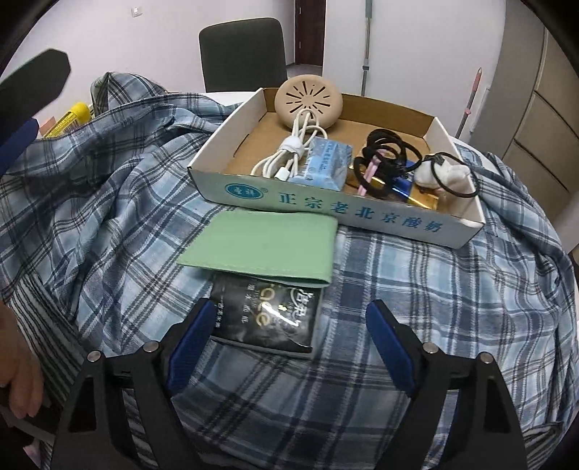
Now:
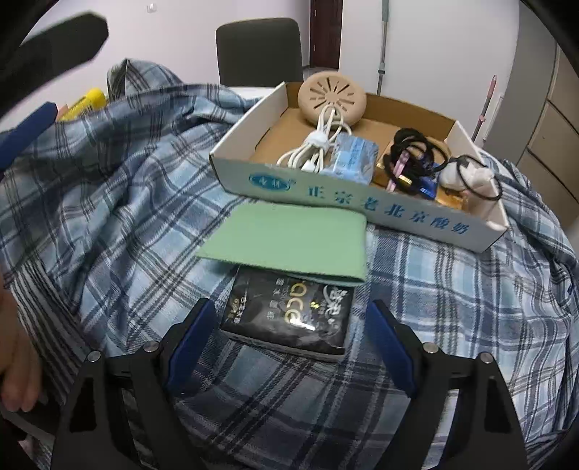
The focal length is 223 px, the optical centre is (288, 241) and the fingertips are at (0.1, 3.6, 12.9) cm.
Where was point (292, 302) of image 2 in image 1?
[262, 305]
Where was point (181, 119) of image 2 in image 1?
[162, 130]
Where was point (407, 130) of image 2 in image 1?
[380, 132]
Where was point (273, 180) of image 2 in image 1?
[247, 189]
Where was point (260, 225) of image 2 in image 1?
[235, 233]
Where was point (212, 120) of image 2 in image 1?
[192, 130]
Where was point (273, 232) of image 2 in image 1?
[247, 239]
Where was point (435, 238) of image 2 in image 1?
[409, 237]
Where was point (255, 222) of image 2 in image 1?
[233, 229]
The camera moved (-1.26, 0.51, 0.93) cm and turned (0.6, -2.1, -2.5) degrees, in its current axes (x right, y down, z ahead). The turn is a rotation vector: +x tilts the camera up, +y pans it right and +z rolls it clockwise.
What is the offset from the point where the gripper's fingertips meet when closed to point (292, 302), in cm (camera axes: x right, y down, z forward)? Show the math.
Same point in image 1: (262, 305)
Lens distortion: small
Without the rotation = (262, 305) rotated by (-0.6, 2.1, 2.5) degrees = (267, 306)
Shift in x = 267 - 292 = -25 px
Pixels from centre = 267 - 288 = -21 px
Depth = (focal length * move right - pixels from centre * move ahead) / shift = (223 * (-1.26) - (-21) * 0.93) / (-25) = (-280.98 - (-19.53)) / (-25) = -261.45 / (-25) = 10.5 cm
Right of the camera = (x - centre x) * depth / focal length = (292 - 288) * 10.5 / 223 = 0.2 cm
Down from the camera = (y - centre y) * depth / focal length = (302 - 241) * 10.5 / 223 = 2.9 cm
Offset = (right, down, depth) - fingertips = (0.2, 2.9, 10.5) - (0.1, 3.6, 12.9) = (0.1, -0.7, -2.4) cm
Between the fingers? maybe
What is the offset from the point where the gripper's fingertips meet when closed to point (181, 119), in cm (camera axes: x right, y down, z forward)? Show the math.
Same point in image 1: (162, 130)
Lens distortion: large, but it mostly cancels out here
Without the rotation = (162, 130) rotated by (-0.6, 2.1, 2.5) degrees = (178, 130)
Shift in y = 130 - 119 = 11 px
Pixels from centre = 130 - 241 = -111 px
Depth = (focal length * move down - pixels from centre * move ahead) / shift = (223 * 0.51 - (-111) * 0.93) / 11 = (113.73 - (-103.23)) / 11 = 216.96 / 11 = 19.7 cm
Right of the camera: about -11.8 cm
Down from the camera: about -13.4 cm
Offset = (right, down, depth) - fingertips = (-11.8, -13.4, 19.7) - (0.1, 3.6, 12.9) = (-11.9, -17.0, 6.8) cm
Between the fingers? no
